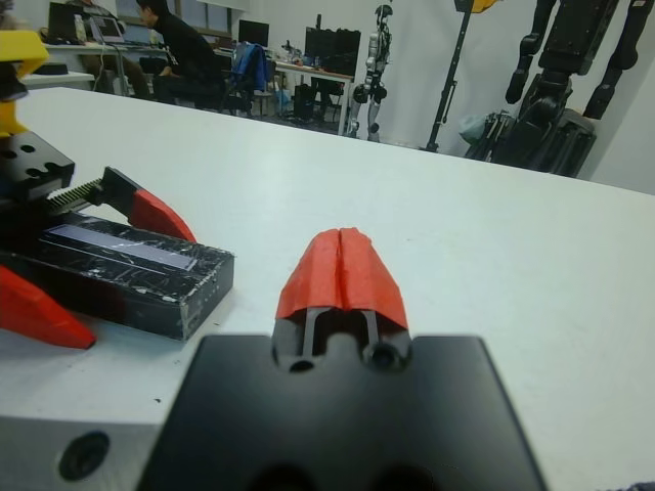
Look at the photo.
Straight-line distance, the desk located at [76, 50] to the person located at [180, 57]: 0.52 metres.
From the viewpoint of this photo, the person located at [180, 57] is 1.82 metres away.
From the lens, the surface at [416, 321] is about 0.20 metres away.
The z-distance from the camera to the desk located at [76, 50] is 1.56 metres.
